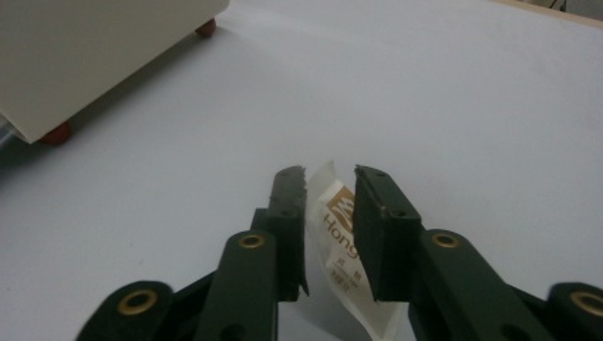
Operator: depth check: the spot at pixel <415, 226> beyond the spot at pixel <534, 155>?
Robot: No
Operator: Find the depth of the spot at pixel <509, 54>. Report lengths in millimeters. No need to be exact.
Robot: 236
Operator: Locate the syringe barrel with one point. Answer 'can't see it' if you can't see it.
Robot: can't see it
